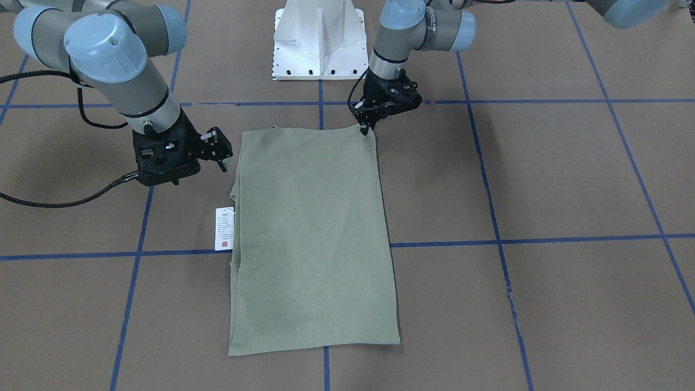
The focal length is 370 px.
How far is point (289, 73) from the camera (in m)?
1.02
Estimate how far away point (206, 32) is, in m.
1.08
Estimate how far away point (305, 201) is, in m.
0.87
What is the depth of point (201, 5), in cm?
112.7
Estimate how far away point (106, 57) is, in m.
0.42
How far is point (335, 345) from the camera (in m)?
0.75
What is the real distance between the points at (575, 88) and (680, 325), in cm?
64.6
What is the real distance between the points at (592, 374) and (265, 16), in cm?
122.1
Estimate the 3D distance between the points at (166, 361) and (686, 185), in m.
1.27
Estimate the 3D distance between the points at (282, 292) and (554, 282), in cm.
59.6
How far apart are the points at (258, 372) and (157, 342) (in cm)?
20.8
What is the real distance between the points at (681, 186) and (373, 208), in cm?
78.9
